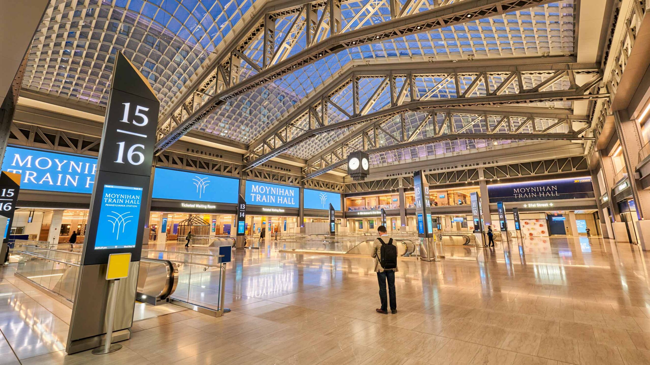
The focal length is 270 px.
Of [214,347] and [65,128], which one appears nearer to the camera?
[214,347]

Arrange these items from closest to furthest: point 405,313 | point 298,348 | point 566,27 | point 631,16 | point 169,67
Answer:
point 298,348 → point 405,313 → point 631,16 → point 566,27 → point 169,67

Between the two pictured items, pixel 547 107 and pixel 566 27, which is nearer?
pixel 566 27

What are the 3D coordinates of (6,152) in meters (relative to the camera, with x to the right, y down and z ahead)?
(-23.88, -2.26, 19.89)

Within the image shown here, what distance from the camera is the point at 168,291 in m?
6.65

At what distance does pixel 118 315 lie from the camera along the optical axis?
4.45 metres

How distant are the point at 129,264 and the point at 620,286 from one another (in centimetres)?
1196

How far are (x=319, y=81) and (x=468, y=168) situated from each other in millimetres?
27325

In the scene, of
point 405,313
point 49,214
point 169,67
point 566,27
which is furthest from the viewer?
point 49,214

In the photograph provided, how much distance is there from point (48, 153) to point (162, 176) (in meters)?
8.41

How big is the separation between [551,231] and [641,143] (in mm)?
29564

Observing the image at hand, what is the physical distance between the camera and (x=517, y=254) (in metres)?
16.8

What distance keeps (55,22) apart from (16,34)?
13.7 m

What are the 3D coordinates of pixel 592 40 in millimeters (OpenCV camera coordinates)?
(12888, -6833, 12805)

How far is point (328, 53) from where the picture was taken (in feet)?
39.6

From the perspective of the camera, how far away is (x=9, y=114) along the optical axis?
8805mm

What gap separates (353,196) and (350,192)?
127 cm

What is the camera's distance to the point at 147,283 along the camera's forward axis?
23.5 ft

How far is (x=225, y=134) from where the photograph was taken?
96.9 feet

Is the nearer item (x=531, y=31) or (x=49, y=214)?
(x=531, y=31)

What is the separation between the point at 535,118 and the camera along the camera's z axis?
2389cm

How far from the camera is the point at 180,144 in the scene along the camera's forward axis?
2819 cm

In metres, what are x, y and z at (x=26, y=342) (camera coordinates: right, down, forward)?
(-4.79, 2.57, 4.26)
